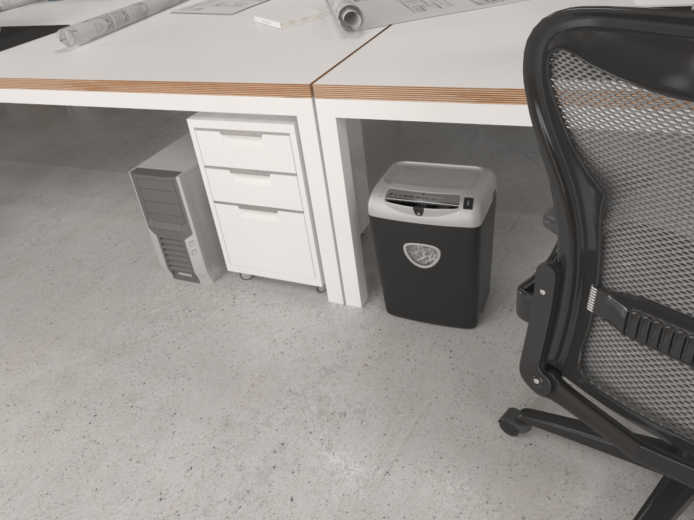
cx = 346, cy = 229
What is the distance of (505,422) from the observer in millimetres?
1490

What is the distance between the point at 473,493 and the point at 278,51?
4.71ft

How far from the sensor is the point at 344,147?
68.5 inches

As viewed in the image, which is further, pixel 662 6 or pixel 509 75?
pixel 662 6

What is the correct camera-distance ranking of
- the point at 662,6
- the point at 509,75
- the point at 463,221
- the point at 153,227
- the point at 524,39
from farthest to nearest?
the point at 153,227 > the point at 662,6 > the point at 524,39 > the point at 463,221 > the point at 509,75

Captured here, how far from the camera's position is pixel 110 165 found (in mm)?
3357

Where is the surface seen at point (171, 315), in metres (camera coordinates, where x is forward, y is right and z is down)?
(2.10, -0.61, 0.30)

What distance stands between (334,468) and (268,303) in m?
0.73

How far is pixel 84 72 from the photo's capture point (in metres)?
2.06

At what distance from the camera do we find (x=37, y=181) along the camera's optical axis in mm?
3283

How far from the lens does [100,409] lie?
5.76 ft

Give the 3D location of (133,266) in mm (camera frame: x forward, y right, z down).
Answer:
(2412, -857, 148)

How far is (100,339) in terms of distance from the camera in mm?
2034

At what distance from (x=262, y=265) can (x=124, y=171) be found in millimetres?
1538

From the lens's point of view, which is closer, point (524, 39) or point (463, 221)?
point (463, 221)

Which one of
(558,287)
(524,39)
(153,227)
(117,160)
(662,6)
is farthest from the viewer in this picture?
(117,160)

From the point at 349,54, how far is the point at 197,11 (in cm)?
124

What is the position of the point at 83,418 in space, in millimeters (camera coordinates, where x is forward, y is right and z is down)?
(1735, -763, 545)

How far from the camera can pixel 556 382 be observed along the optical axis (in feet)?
3.46

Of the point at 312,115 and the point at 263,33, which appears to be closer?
the point at 312,115

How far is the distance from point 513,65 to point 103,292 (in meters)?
1.67

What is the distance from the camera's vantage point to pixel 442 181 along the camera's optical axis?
5.68 feet

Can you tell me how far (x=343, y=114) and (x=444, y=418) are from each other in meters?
0.86
